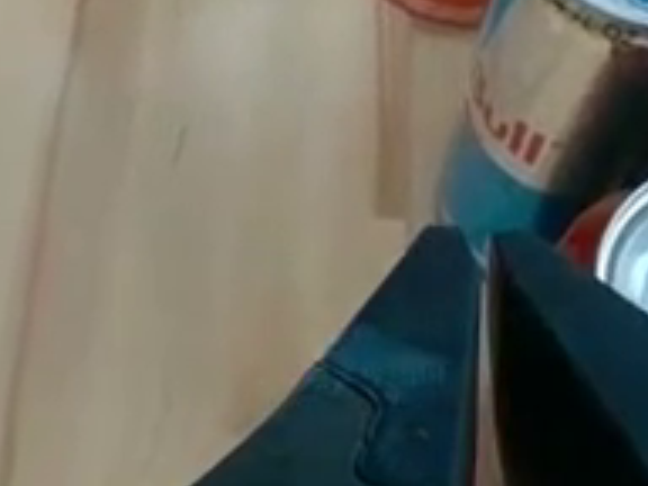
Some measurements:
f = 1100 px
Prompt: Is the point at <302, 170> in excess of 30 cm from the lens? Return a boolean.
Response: True

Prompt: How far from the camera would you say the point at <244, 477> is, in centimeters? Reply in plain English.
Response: The range from the camera to the point at <244, 477> is 6.4 cm.

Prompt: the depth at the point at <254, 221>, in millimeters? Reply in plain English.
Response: In camera coordinates, the point at <254, 221> has a depth of 480 mm.

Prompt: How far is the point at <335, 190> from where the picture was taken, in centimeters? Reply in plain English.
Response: The point at <335, 190> sits 48.8 cm from the camera.

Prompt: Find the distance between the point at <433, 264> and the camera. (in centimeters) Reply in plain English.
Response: In camera coordinates, the point at <433, 264> has a depth of 9.4 cm.

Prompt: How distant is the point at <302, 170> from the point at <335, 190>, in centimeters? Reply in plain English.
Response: In the real scene, the point at <335, 190> and the point at <302, 170> are separated by 1.8 cm, point to point.

